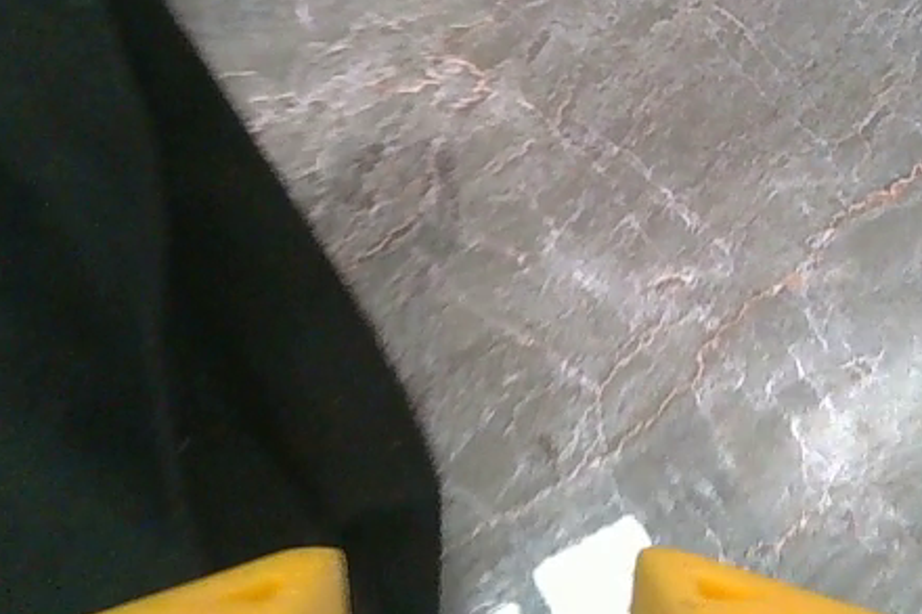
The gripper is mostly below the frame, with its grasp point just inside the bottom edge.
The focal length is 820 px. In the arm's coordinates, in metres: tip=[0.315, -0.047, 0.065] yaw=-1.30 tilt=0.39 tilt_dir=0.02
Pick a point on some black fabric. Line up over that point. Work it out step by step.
Black fabric: pixel (101, 380)
Going straight down, the gripper lands at: (456, 453)
Error right in the image: about -0.059 m
Error up in the image: about 0.015 m
Image right, in the arm's axes = (cos(yaw), sin(yaw)) = (cos(-1.30), sin(-1.30)) = (0.267, -0.964)
Image up, in the arm's axes = (-sin(yaw), cos(yaw)) = (0.964, 0.267)
Move = error right * image right + error up * image up = -0.059 * (0.267, -0.964) + 0.015 * (0.964, 0.267) = (-0.001, 0.061) m
Goal = tip + move = (0.315, -0.047) + (-0.001, 0.061) = (0.314, 0.014) m
Distance to move = sqrt((-0.001)^2 + 0.061^2) = 0.061 m
Already lined up (within 0.02 m)? 0.061 >= 0.02, so no
